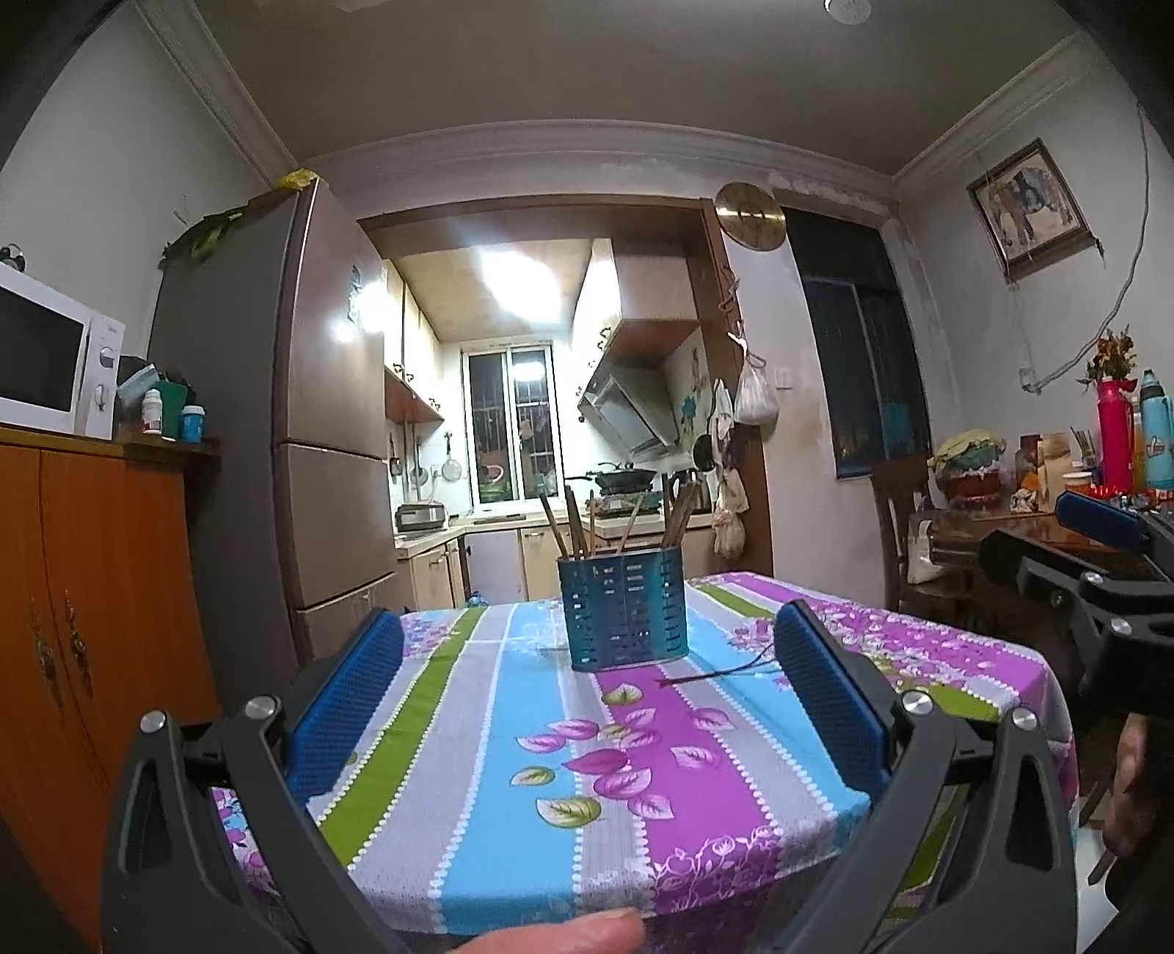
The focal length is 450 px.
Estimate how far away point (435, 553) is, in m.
2.093
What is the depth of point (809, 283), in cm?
176.4
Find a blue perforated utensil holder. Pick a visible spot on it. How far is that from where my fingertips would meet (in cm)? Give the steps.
Where the fingertips would meet: at (588, 603), depth ≈ 13.1 cm
Blue perforated utensil holder: at (621, 604), depth ≈ 51.2 cm
Forward = object depth - fingertip depth = 51.2 - 13.1 = 38.1 cm
Right of the fingertips ≈ 3.9 cm
Down from the fingertips ≈ 10.2 cm
Straight-line distance = sqrt(forward^2 + right^2 + down^2) = sqrt(38.1^2 + 3.9^2 + 10.2^2) = 39.6 cm
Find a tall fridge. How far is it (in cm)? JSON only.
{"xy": [263, 329], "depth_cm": 78.2}
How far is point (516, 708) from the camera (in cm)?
42.1
